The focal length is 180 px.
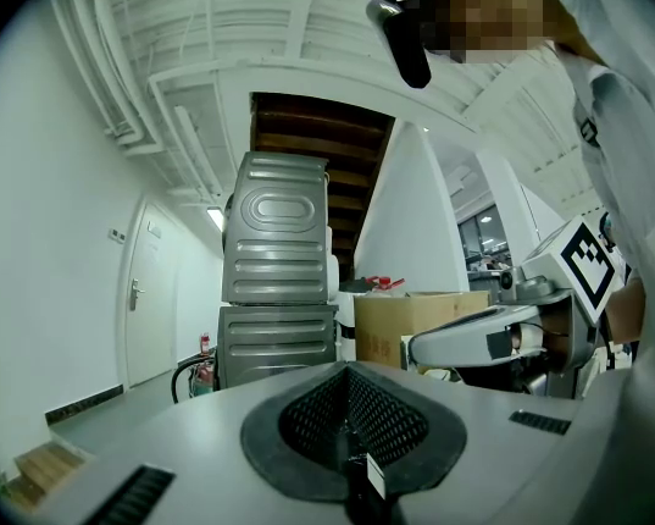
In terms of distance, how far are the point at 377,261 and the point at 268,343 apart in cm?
168.9

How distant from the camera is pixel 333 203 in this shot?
2065mm

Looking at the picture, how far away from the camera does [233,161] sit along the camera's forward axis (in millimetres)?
1832

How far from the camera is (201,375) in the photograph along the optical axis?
108.2cm

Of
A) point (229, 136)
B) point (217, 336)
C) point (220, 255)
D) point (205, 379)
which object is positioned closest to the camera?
point (217, 336)

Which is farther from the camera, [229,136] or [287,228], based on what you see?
[229,136]

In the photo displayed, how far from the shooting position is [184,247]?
2652mm

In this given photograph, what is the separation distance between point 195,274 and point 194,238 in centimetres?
63.3

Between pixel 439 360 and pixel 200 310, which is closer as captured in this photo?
pixel 439 360

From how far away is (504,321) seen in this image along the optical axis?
3.73 inches

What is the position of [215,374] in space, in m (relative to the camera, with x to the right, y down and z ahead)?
(-0.519, 0.493, 0.688)

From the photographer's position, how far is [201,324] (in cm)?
306.6

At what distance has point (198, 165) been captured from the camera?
1791mm

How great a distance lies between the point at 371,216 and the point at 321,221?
158.5 centimetres

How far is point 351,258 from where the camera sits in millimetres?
2772

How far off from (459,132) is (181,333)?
14.460 ft

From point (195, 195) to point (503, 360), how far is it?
3152 millimetres

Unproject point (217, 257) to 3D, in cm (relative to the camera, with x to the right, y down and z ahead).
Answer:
(-255.2, -15.4, 400.8)

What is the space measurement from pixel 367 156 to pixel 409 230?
896mm

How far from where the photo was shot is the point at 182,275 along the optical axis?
256.5 centimetres

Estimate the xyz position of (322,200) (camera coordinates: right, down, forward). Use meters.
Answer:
(-0.029, -0.335, 0.983)

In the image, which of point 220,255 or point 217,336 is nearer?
point 217,336

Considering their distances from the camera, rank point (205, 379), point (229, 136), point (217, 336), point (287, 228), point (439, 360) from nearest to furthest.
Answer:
point (439, 360) < point (217, 336) < point (287, 228) < point (205, 379) < point (229, 136)
